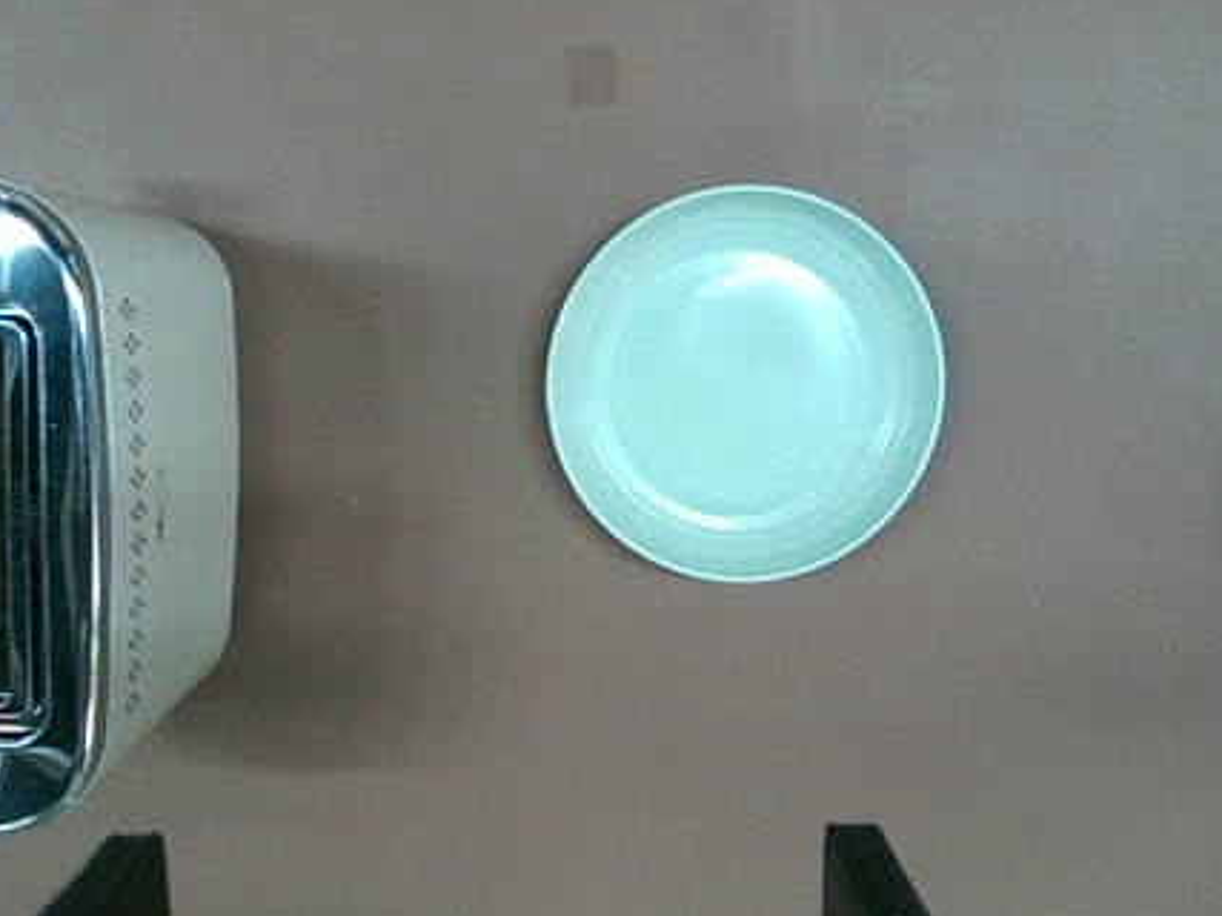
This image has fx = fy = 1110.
The mint-green plate — how wide is it in reality? [centimetres]
Answer:
Best guess: 19.8 centimetres.
Not the pixel distance, the real one: how far is the mint-green plate at <745, 373> from the toaster at <32, 339>? [centimetres]
Answer:
Roughly 33.0 centimetres in a straight line.
Need depth of the mint-green plate from the camera. [centimetres]
Answer:
56.8 centimetres, roughly.
